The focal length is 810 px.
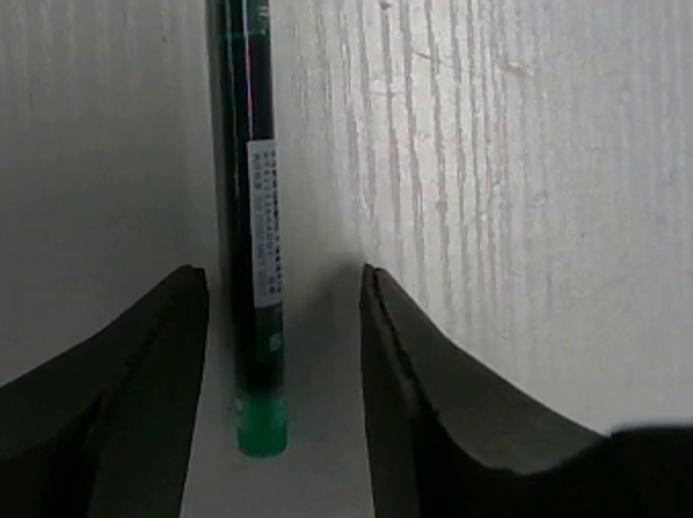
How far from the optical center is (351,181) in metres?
0.15

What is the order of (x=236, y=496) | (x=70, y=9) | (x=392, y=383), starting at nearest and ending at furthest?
(x=392, y=383) < (x=70, y=9) < (x=236, y=496)

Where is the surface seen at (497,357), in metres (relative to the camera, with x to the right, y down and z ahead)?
(0.029, 0.019, 0.161)

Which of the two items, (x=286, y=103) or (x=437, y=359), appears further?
(x=286, y=103)

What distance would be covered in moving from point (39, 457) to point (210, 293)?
8.6cm

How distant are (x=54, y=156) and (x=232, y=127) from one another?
0.109 feet

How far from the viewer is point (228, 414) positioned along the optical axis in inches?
6.14

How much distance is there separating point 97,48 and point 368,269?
2.48 inches

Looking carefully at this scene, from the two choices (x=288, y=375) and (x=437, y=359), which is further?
(x=288, y=375)

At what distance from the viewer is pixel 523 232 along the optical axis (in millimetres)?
156

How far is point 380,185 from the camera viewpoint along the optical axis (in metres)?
0.15

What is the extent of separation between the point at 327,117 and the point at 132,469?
0.257ft

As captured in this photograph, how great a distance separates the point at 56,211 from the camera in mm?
144

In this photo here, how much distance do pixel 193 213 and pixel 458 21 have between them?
0.06 meters

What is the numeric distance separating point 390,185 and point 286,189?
20mm

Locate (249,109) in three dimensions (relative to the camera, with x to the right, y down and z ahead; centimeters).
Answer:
(-1.7, -2.6, 13.9)

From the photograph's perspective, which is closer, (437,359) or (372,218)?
(437,359)

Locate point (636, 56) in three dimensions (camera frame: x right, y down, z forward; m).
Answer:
(0.055, -0.039, 0.152)

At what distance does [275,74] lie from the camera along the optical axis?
145 millimetres

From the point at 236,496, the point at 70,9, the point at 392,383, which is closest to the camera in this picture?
the point at 392,383

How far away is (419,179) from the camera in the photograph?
15.1 cm

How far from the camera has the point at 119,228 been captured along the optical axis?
146 millimetres

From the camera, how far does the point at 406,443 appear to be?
0.08 m
